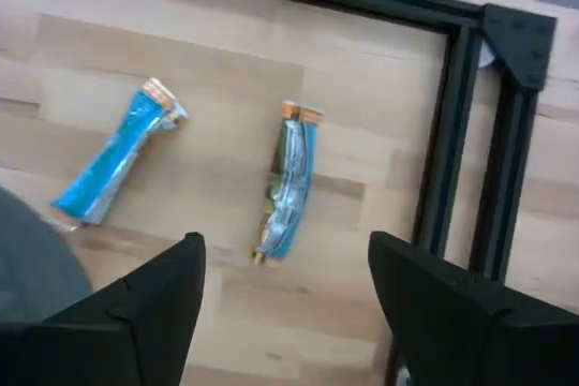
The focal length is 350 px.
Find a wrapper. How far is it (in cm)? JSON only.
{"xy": [156, 113], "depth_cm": 26.9}
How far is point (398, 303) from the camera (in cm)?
9.0
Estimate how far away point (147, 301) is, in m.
0.063
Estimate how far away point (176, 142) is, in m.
0.291
